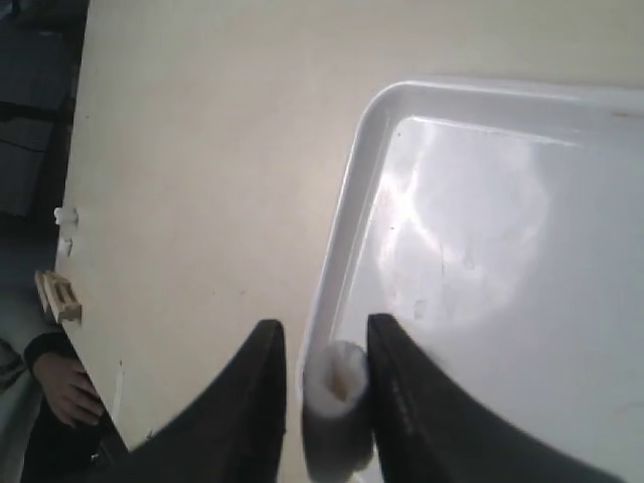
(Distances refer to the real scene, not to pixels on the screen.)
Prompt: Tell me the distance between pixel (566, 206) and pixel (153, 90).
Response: 46.2 centimeters

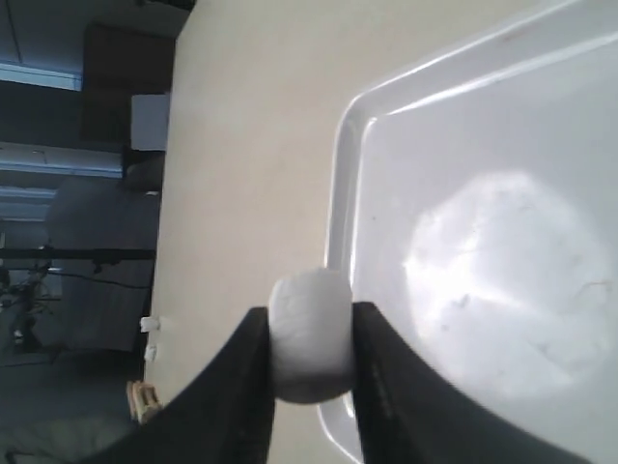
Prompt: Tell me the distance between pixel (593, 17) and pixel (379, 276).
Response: 14.2 centimeters

